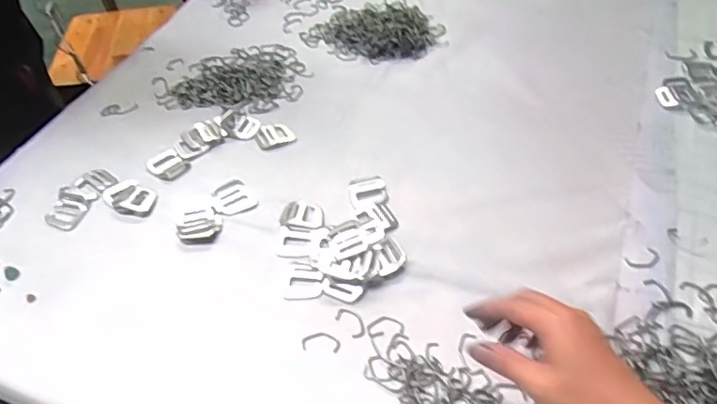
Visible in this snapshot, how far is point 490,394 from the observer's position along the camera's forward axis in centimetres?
44.2

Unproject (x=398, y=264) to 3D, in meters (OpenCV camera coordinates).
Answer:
(0.039, 0.062, 0.532)

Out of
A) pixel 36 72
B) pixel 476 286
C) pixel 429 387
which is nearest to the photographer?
pixel 429 387

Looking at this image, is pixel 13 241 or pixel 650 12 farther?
pixel 650 12

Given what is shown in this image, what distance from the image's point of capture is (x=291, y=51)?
84.5 centimetres

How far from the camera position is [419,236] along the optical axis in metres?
0.56

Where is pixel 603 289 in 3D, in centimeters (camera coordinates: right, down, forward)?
(22.9, 8.2, 50.3)

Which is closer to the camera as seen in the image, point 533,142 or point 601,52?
point 533,142

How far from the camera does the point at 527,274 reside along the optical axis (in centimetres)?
53.0

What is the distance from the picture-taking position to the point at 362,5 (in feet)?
3.06

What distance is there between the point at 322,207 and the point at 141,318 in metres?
0.22

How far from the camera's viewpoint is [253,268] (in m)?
0.55

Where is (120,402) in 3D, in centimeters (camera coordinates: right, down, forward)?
(-20.4, 17.1, 46.1)

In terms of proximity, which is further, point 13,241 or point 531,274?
point 13,241

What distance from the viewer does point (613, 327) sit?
47.4 cm

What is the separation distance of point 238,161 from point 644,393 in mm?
496

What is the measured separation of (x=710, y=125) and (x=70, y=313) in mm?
754

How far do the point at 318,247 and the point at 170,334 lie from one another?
0.16m

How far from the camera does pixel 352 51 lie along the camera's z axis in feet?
2.71

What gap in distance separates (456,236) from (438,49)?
372 mm

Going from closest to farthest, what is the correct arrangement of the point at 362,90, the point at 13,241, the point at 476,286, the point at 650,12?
1. the point at 476,286
2. the point at 13,241
3. the point at 362,90
4. the point at 650,12

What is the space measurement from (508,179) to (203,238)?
348 mm

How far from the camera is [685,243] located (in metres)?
0.54
